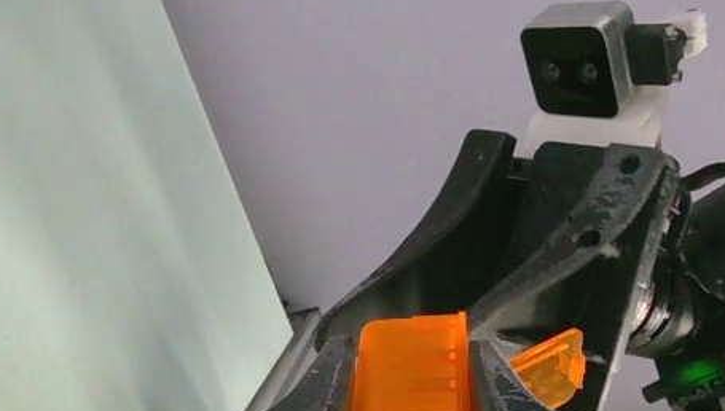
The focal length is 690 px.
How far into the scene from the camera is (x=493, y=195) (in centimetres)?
27.7

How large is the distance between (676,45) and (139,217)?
39.8cm

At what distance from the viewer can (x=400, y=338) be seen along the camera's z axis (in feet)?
0.463

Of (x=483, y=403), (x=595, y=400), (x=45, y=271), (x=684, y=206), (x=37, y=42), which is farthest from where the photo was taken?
(x=37, y=42)

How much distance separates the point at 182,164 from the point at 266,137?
16.0 cm

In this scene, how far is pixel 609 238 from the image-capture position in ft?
0.741

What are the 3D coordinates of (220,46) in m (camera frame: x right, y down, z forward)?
(-0.145, -0.163, 0.747)

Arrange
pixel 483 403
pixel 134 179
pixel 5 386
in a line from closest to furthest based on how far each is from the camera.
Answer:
pixel 483 403, pixel 5 386, pixel 134 179

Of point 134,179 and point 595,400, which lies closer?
point 595,400

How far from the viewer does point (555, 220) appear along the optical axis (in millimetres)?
265

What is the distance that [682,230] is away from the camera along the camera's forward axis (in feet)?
0.973

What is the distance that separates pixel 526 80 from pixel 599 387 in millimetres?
513

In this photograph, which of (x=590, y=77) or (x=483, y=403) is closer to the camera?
(x=483, y=403)

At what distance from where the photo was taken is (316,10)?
72.0cm

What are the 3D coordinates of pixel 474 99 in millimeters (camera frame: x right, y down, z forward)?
(117, -109, 714)

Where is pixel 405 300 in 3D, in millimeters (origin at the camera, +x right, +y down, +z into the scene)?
(16, 35, 252)

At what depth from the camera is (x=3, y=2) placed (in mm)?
464

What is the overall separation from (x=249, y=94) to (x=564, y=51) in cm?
52.0

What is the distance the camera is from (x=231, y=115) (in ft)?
2.505

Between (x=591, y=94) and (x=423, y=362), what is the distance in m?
0.182

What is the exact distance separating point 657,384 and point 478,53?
44.0 cm

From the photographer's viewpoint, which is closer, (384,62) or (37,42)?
(37,42)

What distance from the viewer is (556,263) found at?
0.222m
